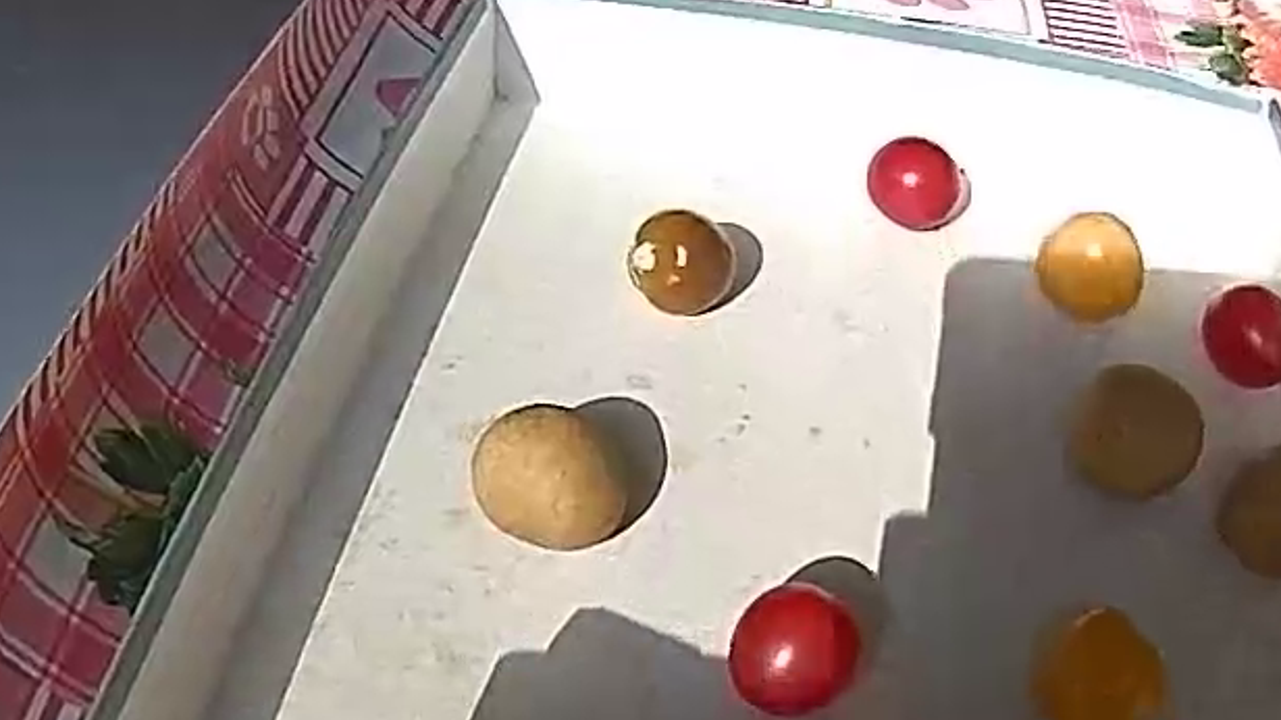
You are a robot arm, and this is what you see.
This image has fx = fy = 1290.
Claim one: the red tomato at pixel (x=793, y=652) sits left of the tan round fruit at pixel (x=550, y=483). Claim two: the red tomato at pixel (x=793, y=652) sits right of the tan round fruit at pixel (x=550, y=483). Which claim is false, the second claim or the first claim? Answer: the first claim
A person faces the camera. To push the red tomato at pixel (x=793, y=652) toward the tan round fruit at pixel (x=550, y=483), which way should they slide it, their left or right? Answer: right
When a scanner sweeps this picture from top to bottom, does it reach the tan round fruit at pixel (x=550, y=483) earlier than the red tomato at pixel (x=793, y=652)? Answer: yes
